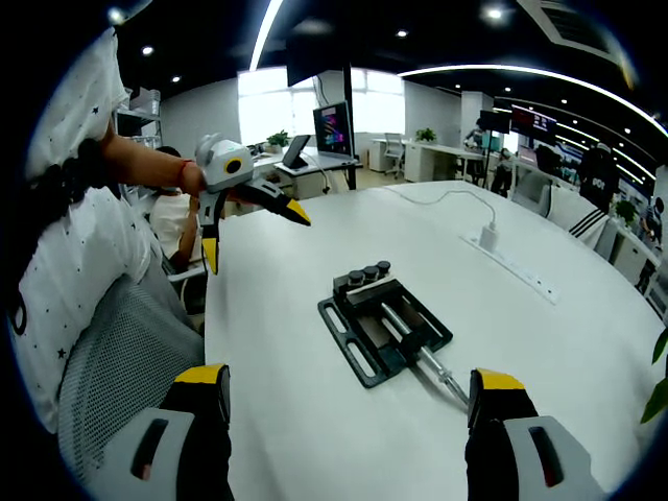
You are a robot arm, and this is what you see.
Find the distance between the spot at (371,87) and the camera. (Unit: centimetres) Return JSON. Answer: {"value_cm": 369}
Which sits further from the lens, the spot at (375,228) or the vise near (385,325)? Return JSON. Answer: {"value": "spot at (375,228)"}
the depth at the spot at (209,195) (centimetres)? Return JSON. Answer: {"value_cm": 27}
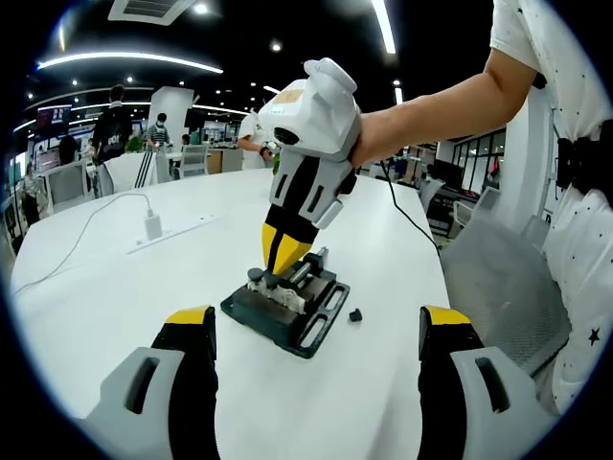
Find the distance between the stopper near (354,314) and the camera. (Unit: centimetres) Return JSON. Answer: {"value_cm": 25}
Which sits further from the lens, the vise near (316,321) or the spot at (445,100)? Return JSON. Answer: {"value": "vise near (316,321)"}
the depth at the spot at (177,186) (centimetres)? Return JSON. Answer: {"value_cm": 79}
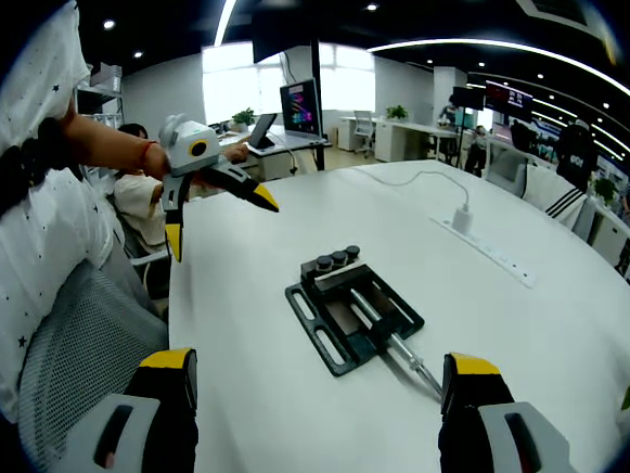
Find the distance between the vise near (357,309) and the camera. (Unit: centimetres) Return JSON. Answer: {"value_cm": 27}
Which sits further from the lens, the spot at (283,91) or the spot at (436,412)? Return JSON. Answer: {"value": "spot at (283,91)"}
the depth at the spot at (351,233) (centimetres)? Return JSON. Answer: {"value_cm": 46}
